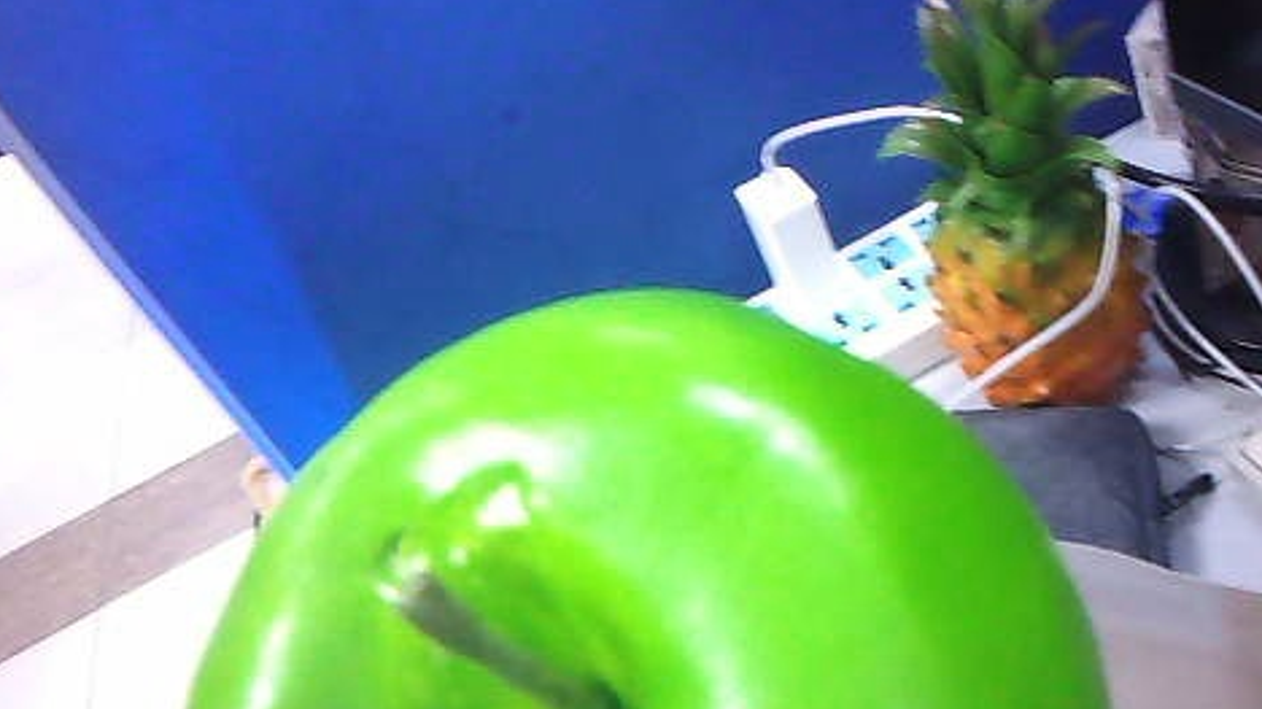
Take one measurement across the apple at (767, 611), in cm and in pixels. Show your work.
Real span ≈ 6.5 cm
Opposite edges: (225, 611), (1085, 611)
Span in the image = 1085 - 225 = 860 px
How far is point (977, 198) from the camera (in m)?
0.550
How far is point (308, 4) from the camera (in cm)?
57.5
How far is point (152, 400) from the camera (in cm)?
246.5
